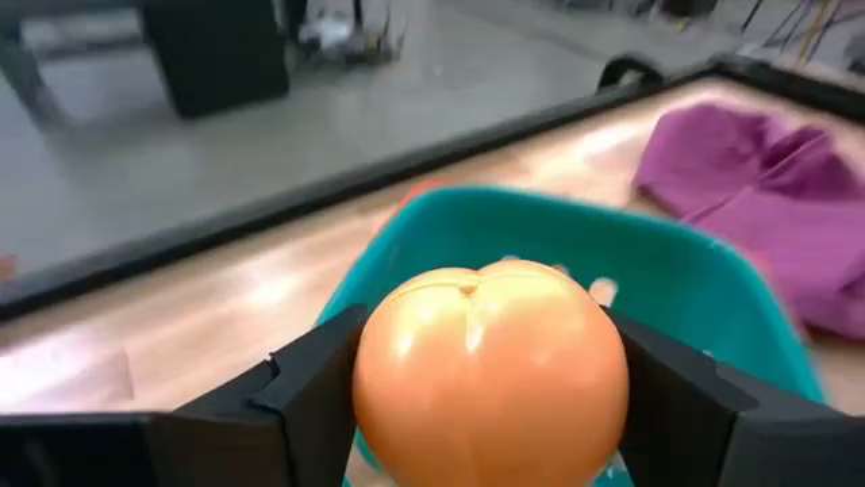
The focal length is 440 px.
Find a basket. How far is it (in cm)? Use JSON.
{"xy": [695, 292], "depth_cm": 21.7}
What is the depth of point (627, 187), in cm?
41.3
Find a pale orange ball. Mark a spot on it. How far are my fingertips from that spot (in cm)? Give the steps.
Where the fingertips would meet: at (477, 324), depth ≈ 11.0 cm
Pale orange ball: at (491, 367), depth ≈ 7.2 cm
Ahead = object depth - fingertip depth = 7.2 - 11.0 = -3.8 cm
Right of the fingertips ≈ -0.1 cm
Down from the fingertips ≈ 0.0 cm
Total distance = √(ahead² + right² + down²) = √((-3.8)² + (-0.1)² + 0.0²) = 3.8 cm
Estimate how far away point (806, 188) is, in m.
0.368
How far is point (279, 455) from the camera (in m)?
0.061
